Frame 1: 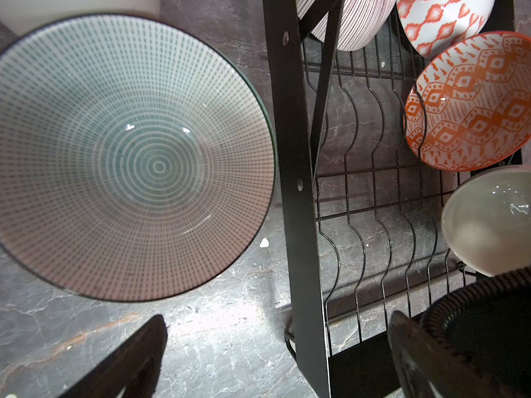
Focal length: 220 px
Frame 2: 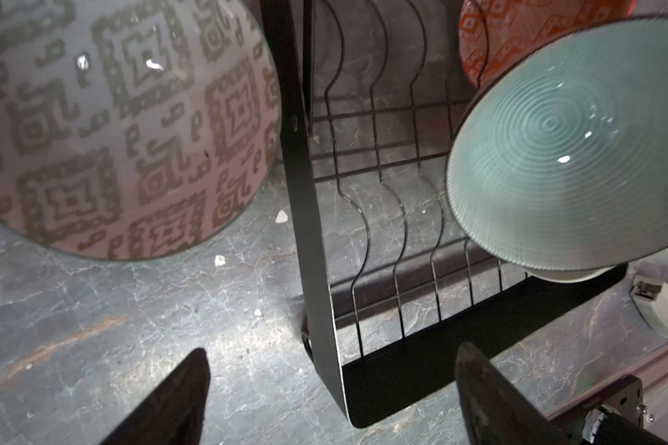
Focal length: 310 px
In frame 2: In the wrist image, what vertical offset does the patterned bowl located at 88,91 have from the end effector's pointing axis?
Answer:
6.0cm up
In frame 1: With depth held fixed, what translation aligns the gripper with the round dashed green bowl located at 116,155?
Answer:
9.1cm to the left, 5.0cm up
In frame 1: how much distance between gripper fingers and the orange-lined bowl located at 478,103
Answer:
29.7cm
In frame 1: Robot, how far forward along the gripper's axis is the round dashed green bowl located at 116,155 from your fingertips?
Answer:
6.5cm
